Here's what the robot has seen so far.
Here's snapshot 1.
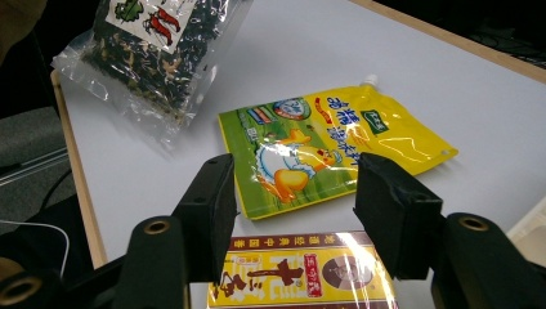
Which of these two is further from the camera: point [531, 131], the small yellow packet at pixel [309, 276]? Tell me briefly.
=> I'd go with point [531, 131].
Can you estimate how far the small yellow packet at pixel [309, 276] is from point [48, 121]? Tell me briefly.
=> Close to 1.691 m.
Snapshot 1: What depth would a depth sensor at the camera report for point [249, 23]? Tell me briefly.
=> Maybe 0.485 m.
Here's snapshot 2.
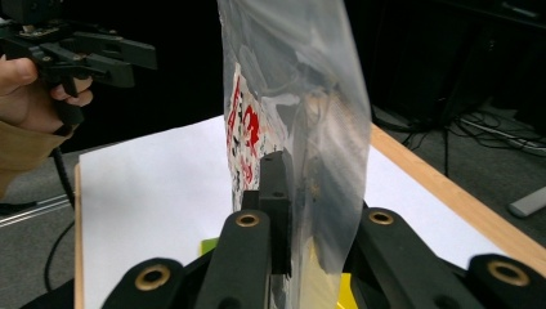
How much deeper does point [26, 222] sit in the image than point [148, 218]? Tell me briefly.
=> Approximately 0.798 m.
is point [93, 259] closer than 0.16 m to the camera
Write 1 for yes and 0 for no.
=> 0
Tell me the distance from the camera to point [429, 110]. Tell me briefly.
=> Close to 1.552 m.
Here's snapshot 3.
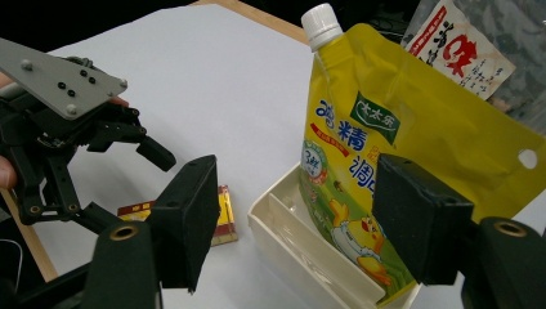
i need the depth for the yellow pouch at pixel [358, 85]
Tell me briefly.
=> 0.159 m from the camera.
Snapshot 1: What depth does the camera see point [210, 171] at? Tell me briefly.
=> Estimated at 0.089 m.
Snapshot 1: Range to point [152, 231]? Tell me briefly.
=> Estimated at 0.066 m.
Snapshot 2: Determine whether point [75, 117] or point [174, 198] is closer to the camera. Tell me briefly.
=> Point [75, 117] is closer.
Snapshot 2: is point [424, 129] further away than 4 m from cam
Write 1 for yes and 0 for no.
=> 0
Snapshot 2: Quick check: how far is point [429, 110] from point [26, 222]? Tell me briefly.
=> About 2.054 m, straight-line.
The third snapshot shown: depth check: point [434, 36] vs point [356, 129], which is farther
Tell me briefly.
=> The more distant is point [434, 36].
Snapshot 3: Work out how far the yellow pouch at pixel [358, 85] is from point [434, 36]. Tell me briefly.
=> Close to 0.116 m.
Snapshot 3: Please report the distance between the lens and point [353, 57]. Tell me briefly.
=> Roughly 0.156 m.
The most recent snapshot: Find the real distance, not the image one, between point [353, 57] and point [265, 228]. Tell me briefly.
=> Just about 0.135 m.
